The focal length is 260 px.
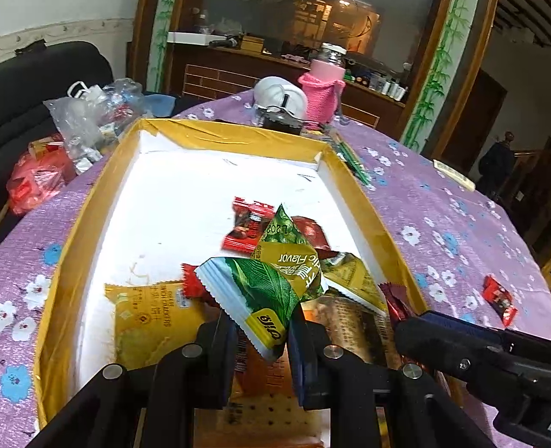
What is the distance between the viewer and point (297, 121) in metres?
0.354

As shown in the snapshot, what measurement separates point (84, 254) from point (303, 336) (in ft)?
0.467

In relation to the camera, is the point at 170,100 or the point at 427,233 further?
the point at 170,100

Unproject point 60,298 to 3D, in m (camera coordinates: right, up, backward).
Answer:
(-0.112, -0.039, -0.099)

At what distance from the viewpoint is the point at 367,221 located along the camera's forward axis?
9.39 inches

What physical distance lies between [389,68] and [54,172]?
1.493 m

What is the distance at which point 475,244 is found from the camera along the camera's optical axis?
0.367 metres

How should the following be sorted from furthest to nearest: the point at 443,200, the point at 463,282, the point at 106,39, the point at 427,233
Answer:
the point at 106,39, the point at 443,200, the point at 427,233, the point at 463,282

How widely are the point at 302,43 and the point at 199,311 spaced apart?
4.708 feet

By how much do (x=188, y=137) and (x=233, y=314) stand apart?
0.240 meters

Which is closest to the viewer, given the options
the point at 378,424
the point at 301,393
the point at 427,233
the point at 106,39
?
the point at 378,424

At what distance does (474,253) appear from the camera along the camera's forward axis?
0.340m

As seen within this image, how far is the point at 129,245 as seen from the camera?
176 millimetres

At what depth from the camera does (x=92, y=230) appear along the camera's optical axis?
149 millimetres

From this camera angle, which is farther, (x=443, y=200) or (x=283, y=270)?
(x=443, y=200)

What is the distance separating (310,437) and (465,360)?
0.278ft

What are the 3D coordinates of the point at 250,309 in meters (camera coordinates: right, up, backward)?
(-0.009, -0.033, -0.096)

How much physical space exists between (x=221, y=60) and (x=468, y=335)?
52.88 inches

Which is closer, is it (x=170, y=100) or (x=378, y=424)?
(x=378, y=424)

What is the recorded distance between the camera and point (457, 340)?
3.26 inches

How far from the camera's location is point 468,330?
0.100m

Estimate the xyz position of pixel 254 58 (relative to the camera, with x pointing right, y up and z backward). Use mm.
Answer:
(-88, 776, -1048)

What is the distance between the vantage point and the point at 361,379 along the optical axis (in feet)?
0.212
